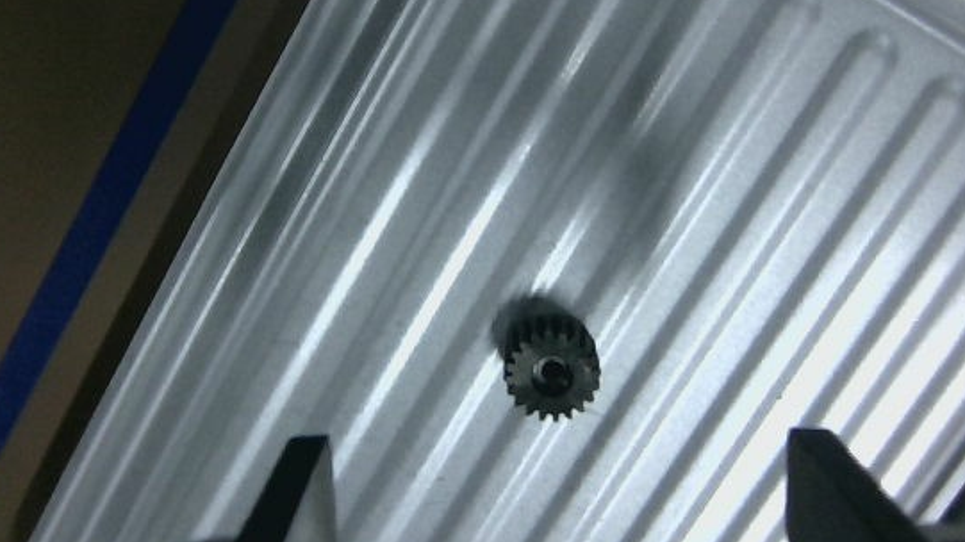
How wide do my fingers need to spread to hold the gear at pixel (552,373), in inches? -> Maybe 0.8 in.
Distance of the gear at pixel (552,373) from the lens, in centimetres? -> Maybe 19.2 cm.
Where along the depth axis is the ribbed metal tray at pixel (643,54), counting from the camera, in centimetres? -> 18.7 cm.
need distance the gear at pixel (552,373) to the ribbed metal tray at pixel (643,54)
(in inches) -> approx 3.0 in
